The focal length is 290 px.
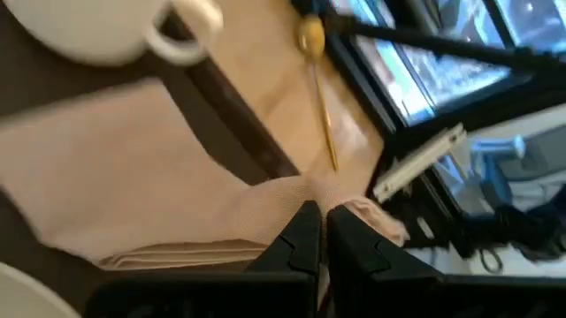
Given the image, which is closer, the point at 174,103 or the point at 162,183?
the point at 162,183

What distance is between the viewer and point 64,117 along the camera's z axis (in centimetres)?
18.0

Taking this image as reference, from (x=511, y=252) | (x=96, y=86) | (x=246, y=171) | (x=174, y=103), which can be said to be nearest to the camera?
(x=96, y=86)

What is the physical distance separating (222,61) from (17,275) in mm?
229

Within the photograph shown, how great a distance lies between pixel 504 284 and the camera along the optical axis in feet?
0.11

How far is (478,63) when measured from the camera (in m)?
0.34

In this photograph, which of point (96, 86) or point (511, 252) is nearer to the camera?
point (96, 86)

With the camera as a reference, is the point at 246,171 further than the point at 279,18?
No

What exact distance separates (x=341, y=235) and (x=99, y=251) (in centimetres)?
16.4

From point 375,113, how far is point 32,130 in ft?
1.34

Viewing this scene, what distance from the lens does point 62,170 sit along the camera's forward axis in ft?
0.56

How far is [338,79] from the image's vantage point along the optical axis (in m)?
0.43

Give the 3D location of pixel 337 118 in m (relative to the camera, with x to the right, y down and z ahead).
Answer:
(0.072, -0.060, 0.399)

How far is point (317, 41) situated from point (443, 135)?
0.22 m

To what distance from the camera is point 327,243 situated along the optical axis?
3.41 inches

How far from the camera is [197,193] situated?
0.23 metres

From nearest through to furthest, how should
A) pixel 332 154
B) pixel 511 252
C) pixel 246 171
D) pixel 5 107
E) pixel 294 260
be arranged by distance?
pixel 294 260 → pixel 5 107 → pixel 246 171 → pixel 332 154 → pixel 511 252

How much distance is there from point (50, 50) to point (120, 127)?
65 mm

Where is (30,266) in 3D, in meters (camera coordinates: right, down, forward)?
(-0.137, 0.056, 0.152)

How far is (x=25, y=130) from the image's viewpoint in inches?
6.48

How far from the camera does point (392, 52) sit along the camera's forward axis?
49.4 centimetres

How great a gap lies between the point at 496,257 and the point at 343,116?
1.319 feet

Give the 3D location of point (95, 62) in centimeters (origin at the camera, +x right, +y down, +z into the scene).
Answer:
(-13.8, -7.2, 20.6)
